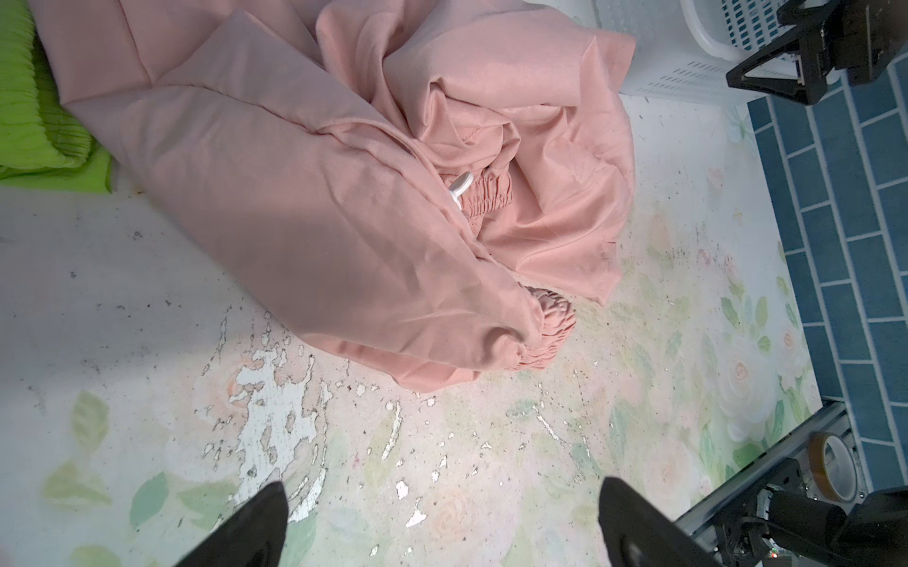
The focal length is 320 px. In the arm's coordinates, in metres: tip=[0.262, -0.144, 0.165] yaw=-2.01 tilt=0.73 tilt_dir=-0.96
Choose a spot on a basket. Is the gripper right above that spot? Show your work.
Basket: at (695, 36)
Spot straight below the gripper: (351, 416)
Gap right in the picture: about 0.284 m
Gap up in the picture: about 0.317 m
Picture right, in the arm's axes = (cos(yaw), sin(yaw)) = (cos(-2.01), sin(-2.01)) = (-0.425, -0.905)
Picture up, in the arm's axes = (-sin(yaw), cos(yaw)) = (0.905, -0.425)
Move = gap right * picture right + gap up * picture up = 0.284 * (-0.425, -0.905) + 0.317 * (0.905, -0.425) = (0.166, -0.392) m
Goal = tip + move = (0.262, -0.144) + (0.166, -0.392) = (0.428, -0.536) m
Distance to move = sqrt(0.166^2 + (-0.392)^2) = 0.426 m
Lined up (within 0.02 m)? 0.426 >= 0.02, so no
